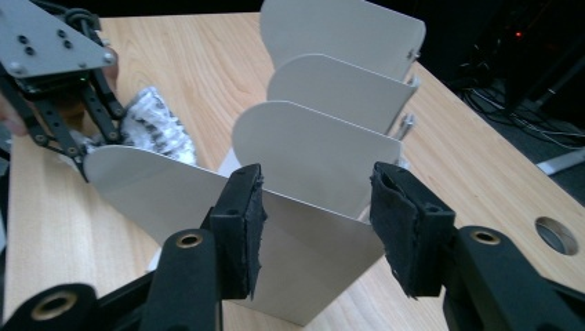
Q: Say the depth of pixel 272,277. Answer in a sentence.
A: It's about 189 millimeters away.
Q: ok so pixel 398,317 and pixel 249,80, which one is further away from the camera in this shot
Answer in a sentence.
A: I'd go with pixel 249,80.
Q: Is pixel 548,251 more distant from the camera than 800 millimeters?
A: No
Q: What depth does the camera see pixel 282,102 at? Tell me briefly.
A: Around 174 millimeters.
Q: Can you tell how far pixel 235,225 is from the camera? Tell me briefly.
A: Close to 70 millimeters.
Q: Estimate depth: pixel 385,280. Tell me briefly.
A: Roughly 276 millimeters.
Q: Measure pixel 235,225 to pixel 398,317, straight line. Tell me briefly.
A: Somewhere around 245 millimeters.
